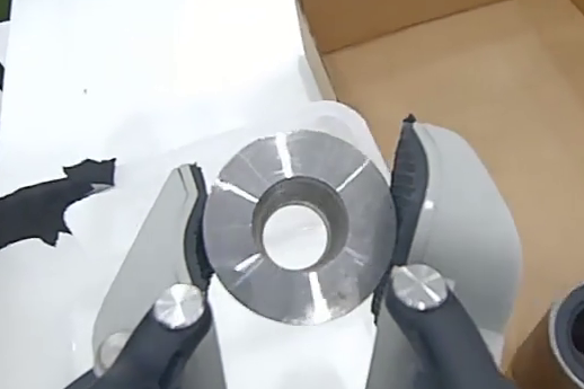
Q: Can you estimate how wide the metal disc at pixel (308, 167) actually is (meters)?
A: 0.039 m
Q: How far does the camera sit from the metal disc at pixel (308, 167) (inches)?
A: 4.5 in
